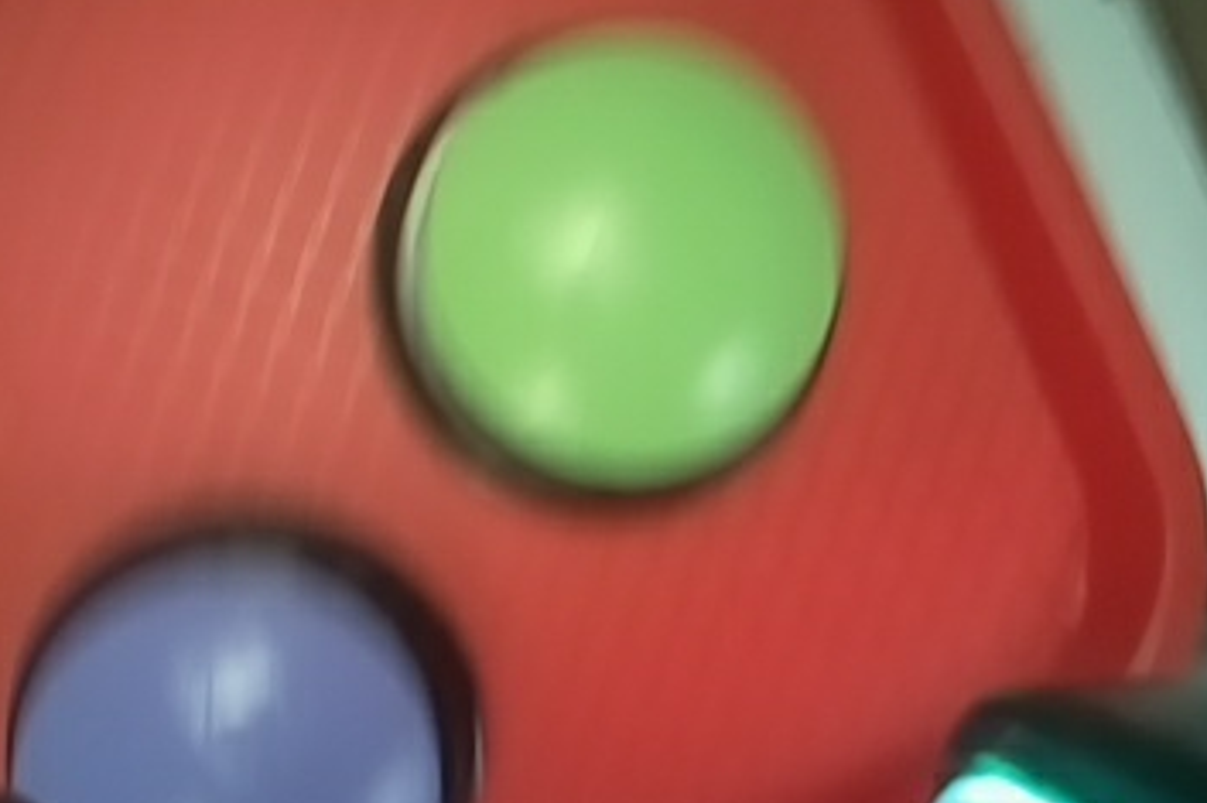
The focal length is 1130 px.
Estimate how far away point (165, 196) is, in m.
0.213
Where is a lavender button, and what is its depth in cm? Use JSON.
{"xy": [247, 760], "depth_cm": 18.3}
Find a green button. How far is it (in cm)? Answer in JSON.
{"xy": [620, 281], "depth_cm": 18.5}
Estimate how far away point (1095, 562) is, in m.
0.229
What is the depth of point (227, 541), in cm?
20.3
